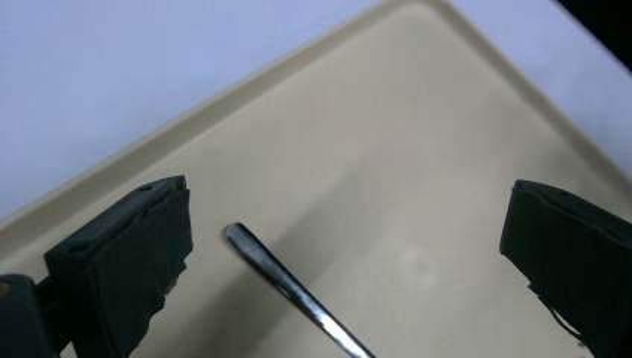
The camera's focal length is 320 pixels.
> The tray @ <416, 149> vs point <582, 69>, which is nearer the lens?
tray @ <416, 149>
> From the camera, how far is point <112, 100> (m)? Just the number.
0.150
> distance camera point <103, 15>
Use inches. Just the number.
6.5
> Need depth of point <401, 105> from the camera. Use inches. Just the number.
8.4
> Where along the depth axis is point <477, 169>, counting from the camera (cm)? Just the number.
21.5
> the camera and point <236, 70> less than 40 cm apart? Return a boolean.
True
